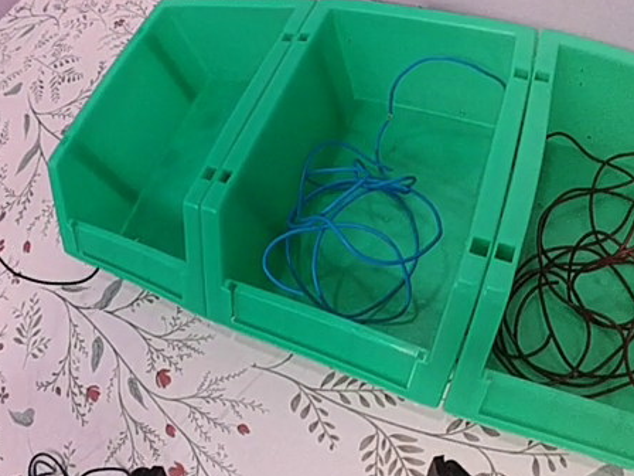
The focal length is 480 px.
Looking through the camera, point (340, 63) is about 272 mm away.
When point (215, 68) and point (261, 166) are compared by distance to the camera, the closer is point (261, 166).
Looking through the camera, the bins at (321, 332) is about 211 mm away.
In the real scene, point (626, 285) and the bins at (321, 332) are separated by 162 mm, point to point.
Of point (585, 427) and point (115, 318), the one farther from the camera is point (115, 318).
